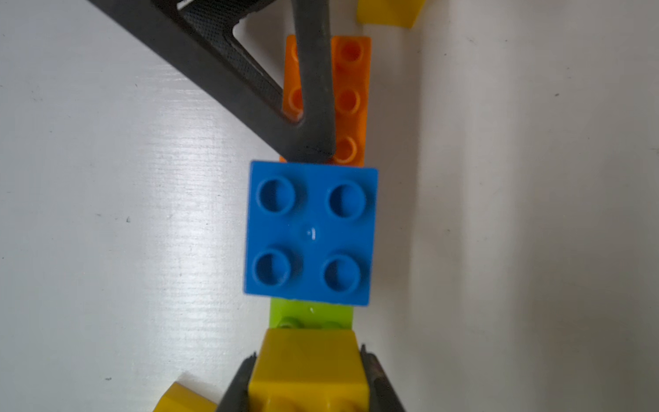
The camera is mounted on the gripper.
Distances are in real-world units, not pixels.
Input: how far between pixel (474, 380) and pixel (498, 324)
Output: 3.3cm.
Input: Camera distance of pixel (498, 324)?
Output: 17.4cm.
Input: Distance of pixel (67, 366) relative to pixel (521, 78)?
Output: 30.5cm.
